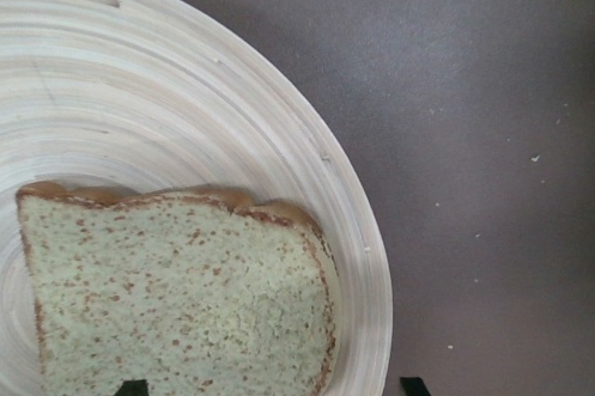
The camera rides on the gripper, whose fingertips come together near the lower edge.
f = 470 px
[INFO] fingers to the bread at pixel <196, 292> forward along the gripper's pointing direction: 4.9 centimeters
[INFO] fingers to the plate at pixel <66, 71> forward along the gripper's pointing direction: 4.4 centimeters
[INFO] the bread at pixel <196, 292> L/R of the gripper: Left
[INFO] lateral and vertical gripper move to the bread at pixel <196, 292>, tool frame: Left by 3.7 centimeters, then up by 2.2 centimeters
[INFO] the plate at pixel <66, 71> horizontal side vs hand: Left
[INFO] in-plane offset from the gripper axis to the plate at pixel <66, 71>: Left by 8.9 centimeters, then up by 11.9 centimeters
